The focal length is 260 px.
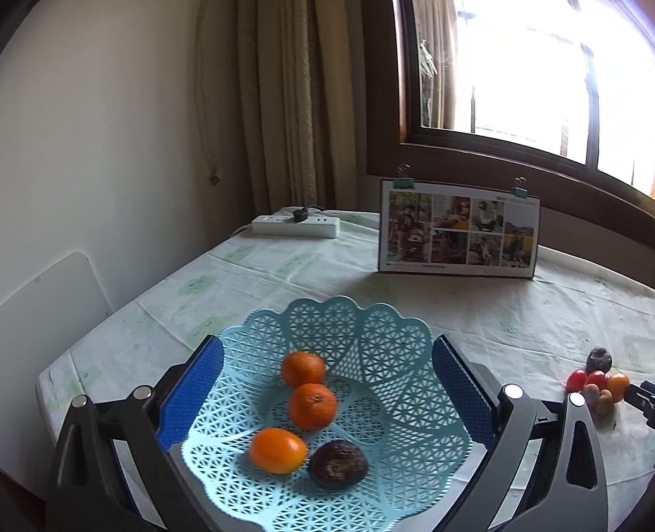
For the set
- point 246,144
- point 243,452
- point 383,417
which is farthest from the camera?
point 246,144

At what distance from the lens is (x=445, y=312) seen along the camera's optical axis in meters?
0.31

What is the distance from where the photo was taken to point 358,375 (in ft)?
0.76

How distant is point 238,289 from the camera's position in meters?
0.37

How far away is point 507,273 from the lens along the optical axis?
1.206ft

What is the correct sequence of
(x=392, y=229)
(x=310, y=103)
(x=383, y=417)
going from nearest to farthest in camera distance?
(x=383, y=417) → (x=392, y=229) → (x=310, y=103)

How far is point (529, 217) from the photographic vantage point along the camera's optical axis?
0.34m

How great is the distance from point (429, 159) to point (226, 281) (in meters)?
0.69

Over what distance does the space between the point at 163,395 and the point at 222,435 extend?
0.13 meters

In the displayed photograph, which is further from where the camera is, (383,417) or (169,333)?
(169,333)

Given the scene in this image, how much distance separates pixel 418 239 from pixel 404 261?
0.133ft

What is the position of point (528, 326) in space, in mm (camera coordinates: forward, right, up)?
(267, 272, -81)

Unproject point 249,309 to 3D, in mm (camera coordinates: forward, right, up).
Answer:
(331, -103, -58)

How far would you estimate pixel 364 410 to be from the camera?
0.20 m

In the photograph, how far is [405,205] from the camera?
1.229 ft

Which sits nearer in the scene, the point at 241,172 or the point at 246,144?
the point at 246,144

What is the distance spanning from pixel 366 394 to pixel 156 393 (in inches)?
7.59

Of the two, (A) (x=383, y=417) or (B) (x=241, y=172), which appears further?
(B) (x=241, y=172)

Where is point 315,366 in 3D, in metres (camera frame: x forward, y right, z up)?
(0.210, -0.010, -0.086)

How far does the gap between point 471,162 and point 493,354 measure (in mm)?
643

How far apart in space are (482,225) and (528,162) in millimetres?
568

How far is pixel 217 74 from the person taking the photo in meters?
0.61

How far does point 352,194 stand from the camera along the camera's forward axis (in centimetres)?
83.1
